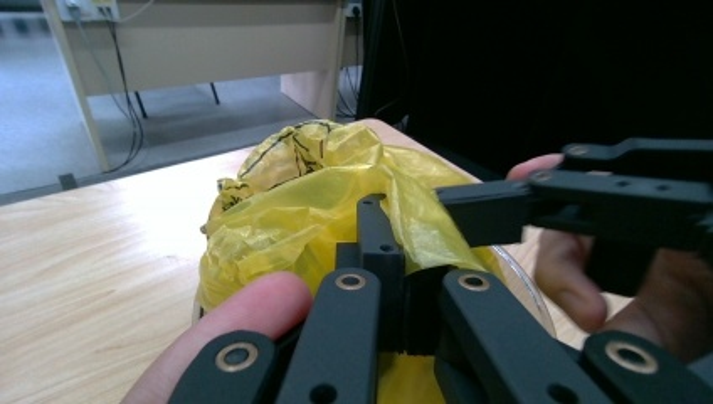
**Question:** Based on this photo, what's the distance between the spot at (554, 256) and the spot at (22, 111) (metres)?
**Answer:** My estimate is 2.49 meters.

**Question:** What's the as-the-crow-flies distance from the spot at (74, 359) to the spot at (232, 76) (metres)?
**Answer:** Roughly 1.57 meters in a straight line.

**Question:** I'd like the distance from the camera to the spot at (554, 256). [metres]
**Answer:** It's 0.15 meters away.

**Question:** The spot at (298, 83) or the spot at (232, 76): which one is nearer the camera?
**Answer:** Pretty sure it's the spot at (232, 76).

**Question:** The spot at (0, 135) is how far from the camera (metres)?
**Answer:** It's 1.65 meters away.

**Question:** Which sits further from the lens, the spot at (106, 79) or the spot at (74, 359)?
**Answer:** Probably the spot at (106, 79).

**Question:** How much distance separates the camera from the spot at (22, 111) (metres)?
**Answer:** About 1.84 meters from the camera.

